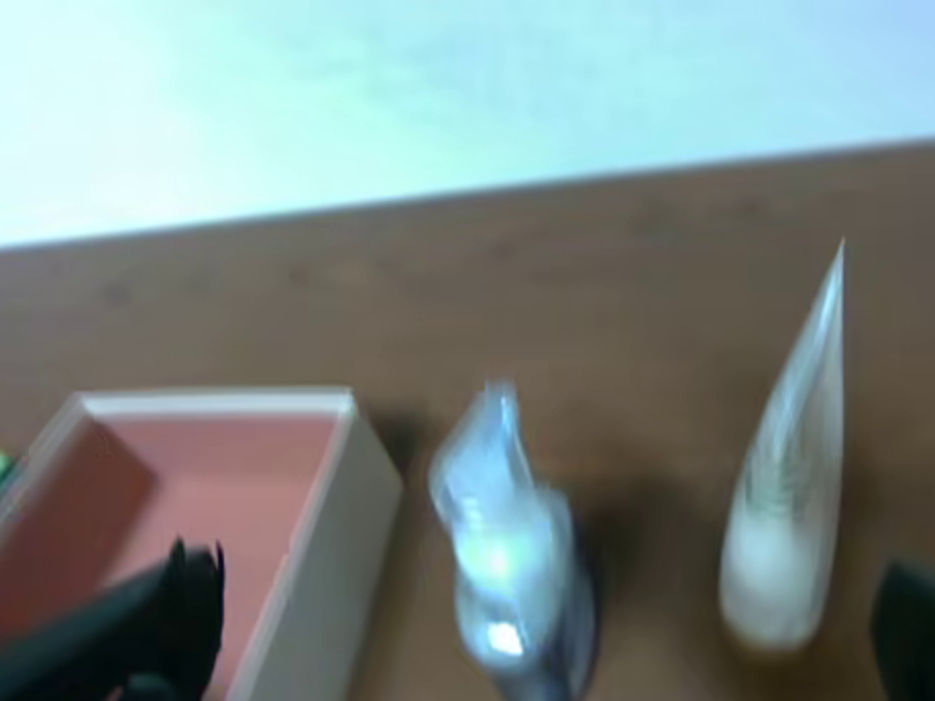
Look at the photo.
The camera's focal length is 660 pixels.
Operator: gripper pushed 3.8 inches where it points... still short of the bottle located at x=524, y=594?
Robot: Yes
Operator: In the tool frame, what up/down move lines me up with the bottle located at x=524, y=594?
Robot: 4.6 inches down
